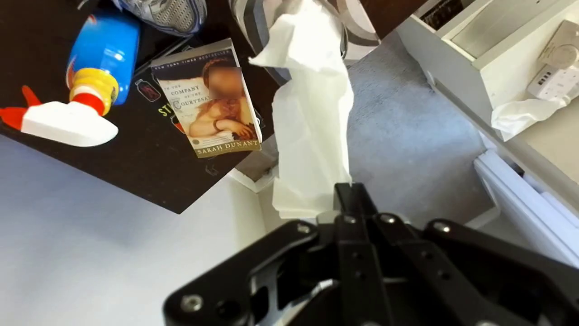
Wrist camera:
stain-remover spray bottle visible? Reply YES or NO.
YES

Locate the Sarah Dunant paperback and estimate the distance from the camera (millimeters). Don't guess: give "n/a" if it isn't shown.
(x=208, y=108), 583 millimeters

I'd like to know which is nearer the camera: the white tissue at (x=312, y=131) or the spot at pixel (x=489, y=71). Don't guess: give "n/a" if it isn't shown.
The white tissue at (x=312, y=131), by the look of it.

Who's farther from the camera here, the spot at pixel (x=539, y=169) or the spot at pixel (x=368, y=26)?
The spot at pixel (x=539, y=169) is further.

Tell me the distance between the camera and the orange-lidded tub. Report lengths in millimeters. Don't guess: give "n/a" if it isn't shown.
n/a

